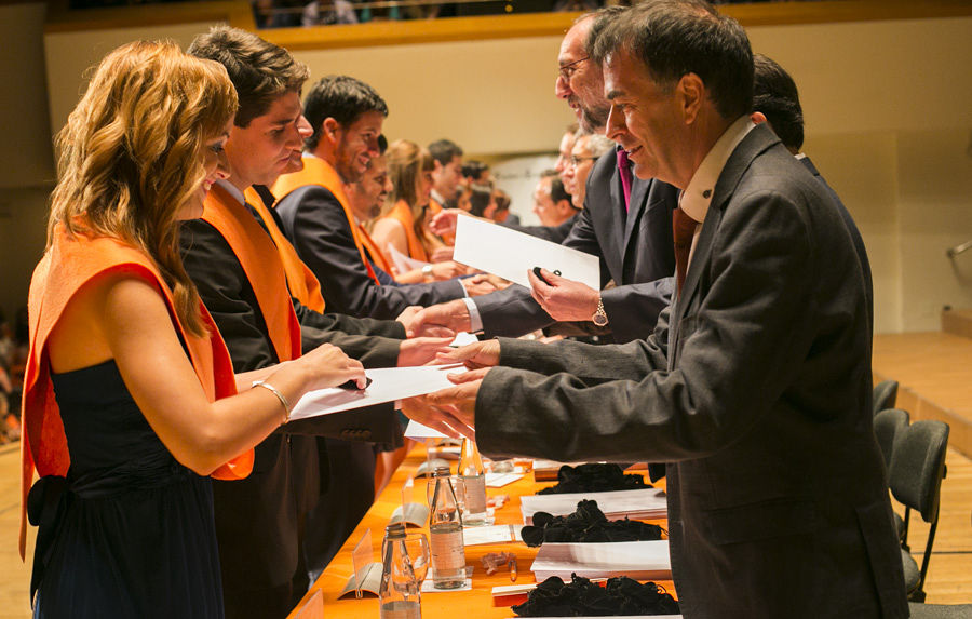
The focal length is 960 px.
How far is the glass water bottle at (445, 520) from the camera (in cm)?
204.5
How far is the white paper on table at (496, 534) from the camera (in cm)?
235.2
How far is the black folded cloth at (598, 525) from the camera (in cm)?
214.8
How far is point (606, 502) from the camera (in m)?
2.471
